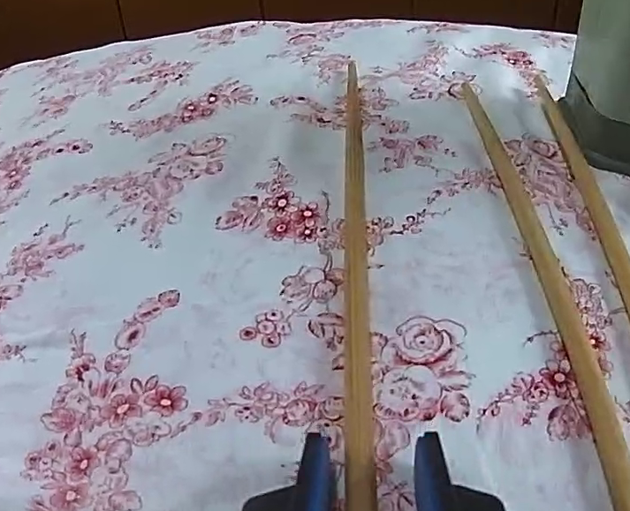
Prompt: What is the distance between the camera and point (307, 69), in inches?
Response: The depth is 11.0 inches.

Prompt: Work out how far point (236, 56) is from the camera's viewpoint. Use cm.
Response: 30.3 centimetres from the camera.

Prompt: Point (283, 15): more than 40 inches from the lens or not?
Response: yes

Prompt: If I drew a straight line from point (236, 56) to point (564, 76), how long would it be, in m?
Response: 0.187 metres or so.

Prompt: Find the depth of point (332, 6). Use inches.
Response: Looks like 50.9 inches.

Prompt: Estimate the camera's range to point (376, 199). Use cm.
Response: 19.8 centimetres or so.

